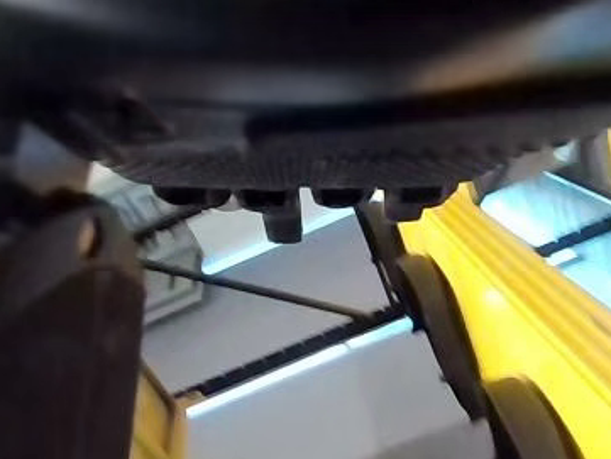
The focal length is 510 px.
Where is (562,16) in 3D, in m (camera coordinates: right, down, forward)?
(0.025, -0.020, 0.056)

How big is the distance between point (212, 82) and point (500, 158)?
38mm

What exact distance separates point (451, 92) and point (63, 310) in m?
0.048

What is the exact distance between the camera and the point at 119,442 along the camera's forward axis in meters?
0.062

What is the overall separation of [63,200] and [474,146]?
0.161 feet

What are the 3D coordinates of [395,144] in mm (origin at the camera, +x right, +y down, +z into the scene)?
(11, -10, 67)

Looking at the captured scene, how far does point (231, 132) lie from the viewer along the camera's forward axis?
0.062 meters

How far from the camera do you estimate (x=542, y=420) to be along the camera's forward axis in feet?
1.356

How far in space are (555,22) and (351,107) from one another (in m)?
0.021

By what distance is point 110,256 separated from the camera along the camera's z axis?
0.199 feet

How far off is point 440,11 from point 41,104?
1.67 inches

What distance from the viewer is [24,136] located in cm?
5.7

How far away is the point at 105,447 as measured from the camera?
60 millimetres

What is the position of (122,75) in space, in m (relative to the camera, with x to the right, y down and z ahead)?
(-0.019, -0.016, 0.056)

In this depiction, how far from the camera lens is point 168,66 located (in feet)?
0.181

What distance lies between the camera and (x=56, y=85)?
0.056 meters

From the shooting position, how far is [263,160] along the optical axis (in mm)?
69
